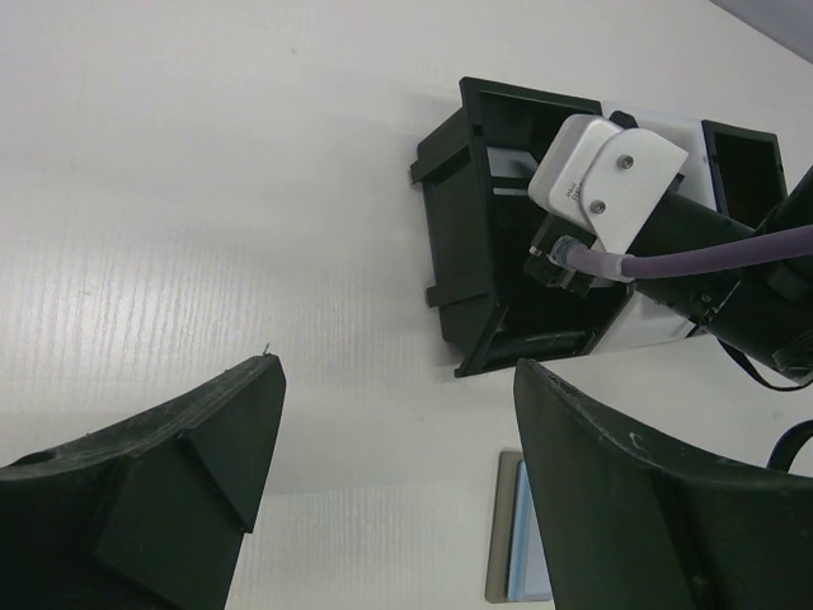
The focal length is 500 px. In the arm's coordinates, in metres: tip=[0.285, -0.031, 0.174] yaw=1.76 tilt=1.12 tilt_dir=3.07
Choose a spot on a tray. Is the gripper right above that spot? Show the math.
Tray: pixel (445, 242)
Where the gripper would land: (274, 376)
Error right in the image ≈ 0.102 m
Error up in the image ≈ 0.090 m
Image right, in the arm's axes = (cos(yaw), sin(yaw)) = (cos(1.76), sin(1.76)) = (-0.188, 0.982)
Image up, in the arm's axes = (-sin(yaw), cos(yaw)) = (-0.982, -0.188)
Move = error right * image right + error up * image up = 0.102 * (-0.188, 0.982) + 0.090 * (-0.982, -0.188) = (-0.108, 0.083) m
New position = tip + move = (0.285, -0.031) + (-0.108, 0.083) = (0.177, 0.052) m
Distance to move = sqrt((-0.108)^2 + 0.083^2) = 0.136 m
Lined up (within 0.02 m)? 0.136 >= 0.02, so no
